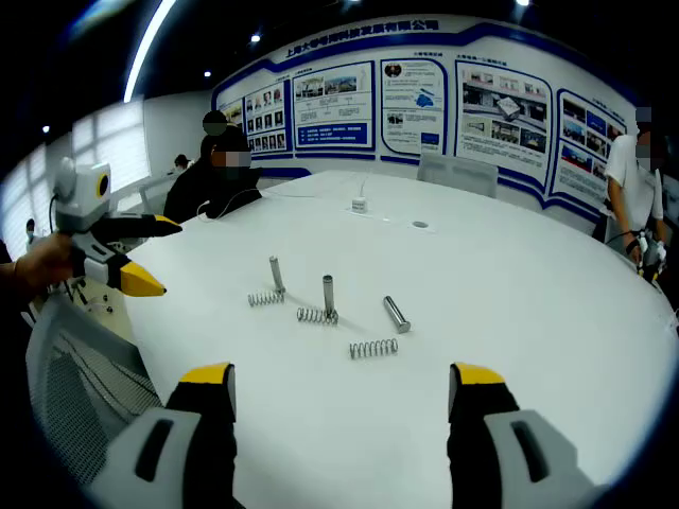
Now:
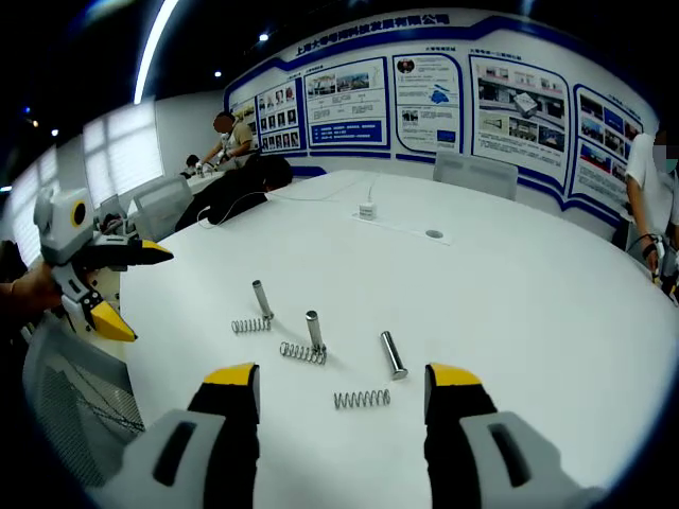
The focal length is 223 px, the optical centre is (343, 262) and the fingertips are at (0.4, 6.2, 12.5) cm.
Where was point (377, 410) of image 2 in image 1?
[387, 357]
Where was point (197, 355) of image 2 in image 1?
[215, 327]
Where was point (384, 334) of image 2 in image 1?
[386, 298]
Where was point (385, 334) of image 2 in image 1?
[387, 299]
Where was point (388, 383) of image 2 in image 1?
[395, 335]
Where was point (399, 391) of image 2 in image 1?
[405, 341]
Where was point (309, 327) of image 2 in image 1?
[324, 291]
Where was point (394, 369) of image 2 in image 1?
[398, 324]
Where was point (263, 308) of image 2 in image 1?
[277, 282]
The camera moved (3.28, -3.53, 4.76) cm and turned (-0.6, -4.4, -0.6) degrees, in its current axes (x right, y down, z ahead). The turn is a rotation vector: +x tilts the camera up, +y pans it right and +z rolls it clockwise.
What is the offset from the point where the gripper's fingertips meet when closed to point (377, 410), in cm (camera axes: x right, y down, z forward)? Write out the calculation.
Match in image 1: (387, 357)
Lens distortion: too large to triangulate
Depth ≈ 17.2 cm
Right of the camera ≈ 3.1 cm
Down from the camera ≈ 13.8 cm
From the fingertips = (right, down, depth) − fingertips = (3.1, 13.8, 17.2) − (0.4, 6.2, 12.5) = (2.7, 7.6, 4.7) cm
Would the fingertips close on that exact spot? no
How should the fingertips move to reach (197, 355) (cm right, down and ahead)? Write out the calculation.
Match in image 1: (215, 327)
Lens distortion: too large to triangulate
Depth ≈ 22.1 cm
Right of the camera ≈ -18.5 cm
Down from the camera ≈ 11.9 cm
From the fingertips = (right, down, depth) − fingertips = (-18.5, 11.9, 22.1) − (0.4, 6.2, 12.5) = (-18.9, 5.7, 9.6) cm
Would the fingertips close on that exact spot? no
